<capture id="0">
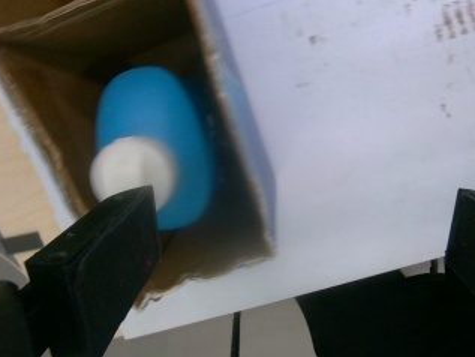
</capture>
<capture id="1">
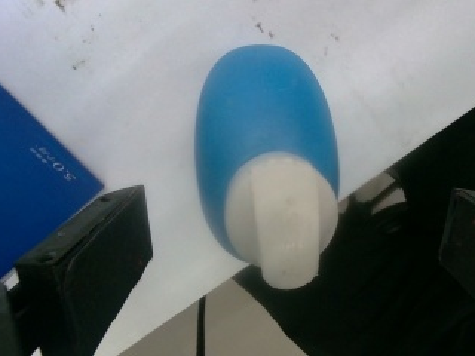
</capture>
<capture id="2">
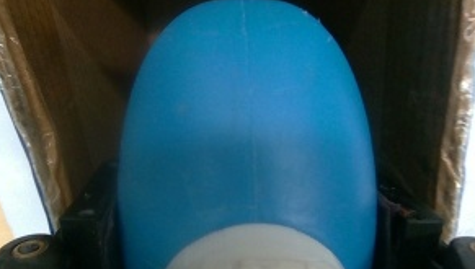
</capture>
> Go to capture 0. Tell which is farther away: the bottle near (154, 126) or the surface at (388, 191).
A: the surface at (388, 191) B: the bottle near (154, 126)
A: the surface at (388, 191)
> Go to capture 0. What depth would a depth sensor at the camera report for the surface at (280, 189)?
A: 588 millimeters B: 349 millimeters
B: 349 millimeters
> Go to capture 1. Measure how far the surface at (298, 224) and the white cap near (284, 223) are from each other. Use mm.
4 millimeters.
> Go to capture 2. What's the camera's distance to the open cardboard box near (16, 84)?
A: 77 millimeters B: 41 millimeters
A: 77 millimeters
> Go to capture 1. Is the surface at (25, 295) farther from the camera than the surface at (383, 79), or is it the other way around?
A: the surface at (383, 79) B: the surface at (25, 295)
A: the surface at (383, 79)
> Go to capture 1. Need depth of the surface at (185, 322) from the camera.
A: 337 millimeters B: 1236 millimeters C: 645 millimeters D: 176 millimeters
B: 1236 millimeters
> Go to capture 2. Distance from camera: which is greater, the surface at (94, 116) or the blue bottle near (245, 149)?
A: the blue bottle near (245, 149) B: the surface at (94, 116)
B: the surface at (94, 116)
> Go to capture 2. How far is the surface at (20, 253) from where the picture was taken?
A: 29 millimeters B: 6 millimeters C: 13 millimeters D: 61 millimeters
D: 61 millimeters
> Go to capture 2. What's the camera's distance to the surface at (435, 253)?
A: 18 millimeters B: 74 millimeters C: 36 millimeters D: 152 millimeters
B: 74 millimeters
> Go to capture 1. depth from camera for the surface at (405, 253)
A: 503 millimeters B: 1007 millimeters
A: 503 millimeters
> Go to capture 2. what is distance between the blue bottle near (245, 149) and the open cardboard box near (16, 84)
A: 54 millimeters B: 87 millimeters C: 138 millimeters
A: 54 millimeters
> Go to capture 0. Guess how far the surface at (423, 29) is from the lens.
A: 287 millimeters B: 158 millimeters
A: 287 millimeters
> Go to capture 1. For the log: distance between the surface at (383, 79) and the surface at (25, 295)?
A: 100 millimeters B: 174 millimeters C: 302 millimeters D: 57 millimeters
C: 302 millimeters
